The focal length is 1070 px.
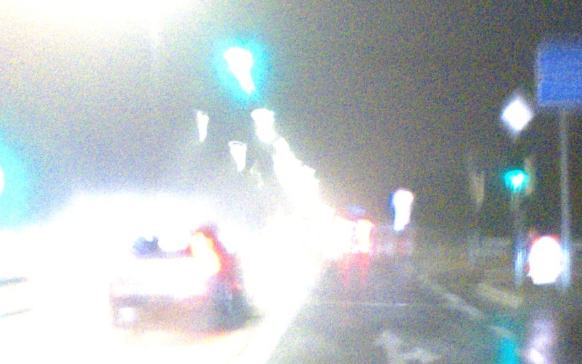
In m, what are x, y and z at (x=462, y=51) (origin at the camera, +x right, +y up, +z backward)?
(4.26, 3.09, -26.64)

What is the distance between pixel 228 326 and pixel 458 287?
10.2m

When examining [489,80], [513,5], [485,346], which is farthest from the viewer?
[489,80]

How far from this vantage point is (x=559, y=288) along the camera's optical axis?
2270 centimetres

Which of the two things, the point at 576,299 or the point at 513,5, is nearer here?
the point at 576,299

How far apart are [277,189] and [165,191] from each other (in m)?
41.4

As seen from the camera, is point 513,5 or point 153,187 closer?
point 513,5

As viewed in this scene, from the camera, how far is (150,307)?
15.8 metres

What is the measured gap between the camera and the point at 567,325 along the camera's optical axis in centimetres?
2262

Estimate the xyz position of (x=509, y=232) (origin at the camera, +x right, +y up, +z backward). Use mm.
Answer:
(4736, -1041, -22952)

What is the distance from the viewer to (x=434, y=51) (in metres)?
26.5

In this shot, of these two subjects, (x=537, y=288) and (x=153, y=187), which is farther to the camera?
(x=153, y=187)

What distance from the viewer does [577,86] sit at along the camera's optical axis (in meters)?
24.6

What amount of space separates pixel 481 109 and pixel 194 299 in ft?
42.9

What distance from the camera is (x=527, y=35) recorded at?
80.8ft

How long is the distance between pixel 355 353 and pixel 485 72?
563 inches

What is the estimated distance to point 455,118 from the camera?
2677cm

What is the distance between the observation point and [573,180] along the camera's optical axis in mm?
22808

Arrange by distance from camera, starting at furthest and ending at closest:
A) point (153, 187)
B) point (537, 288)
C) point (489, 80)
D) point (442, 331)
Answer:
point (153, 187), point (489, 80), point (537, 288), point (442, 331)

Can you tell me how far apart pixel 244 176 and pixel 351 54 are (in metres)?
18.4

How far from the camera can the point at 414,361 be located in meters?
10.7

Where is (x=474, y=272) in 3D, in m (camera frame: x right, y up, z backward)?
(4.00, -1.88, -23.16)

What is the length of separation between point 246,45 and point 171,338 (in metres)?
14.1
